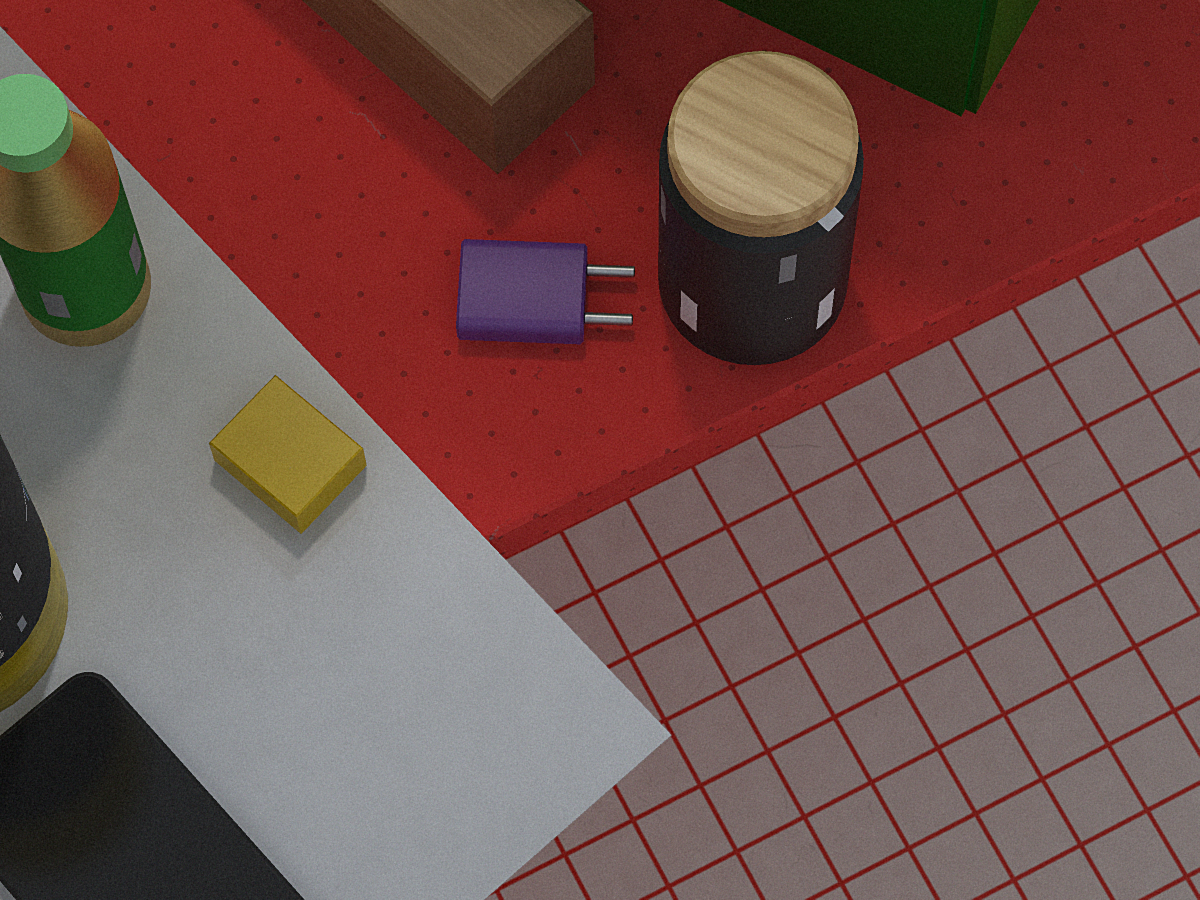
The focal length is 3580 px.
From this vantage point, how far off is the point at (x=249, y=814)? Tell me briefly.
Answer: Roughly 1.25m from the viewpoint.
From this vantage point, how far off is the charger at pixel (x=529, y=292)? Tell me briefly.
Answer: Roughly 1.30m from the viewpoint.
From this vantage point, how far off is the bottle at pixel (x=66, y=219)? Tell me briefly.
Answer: Roughly 1.21m from the viewpoint.
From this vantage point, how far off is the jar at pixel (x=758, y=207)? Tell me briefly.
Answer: Roughly 1.19m from the viewpoint.
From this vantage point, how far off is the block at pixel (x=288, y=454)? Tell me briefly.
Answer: Roughly 1.27m from the viewpoint.
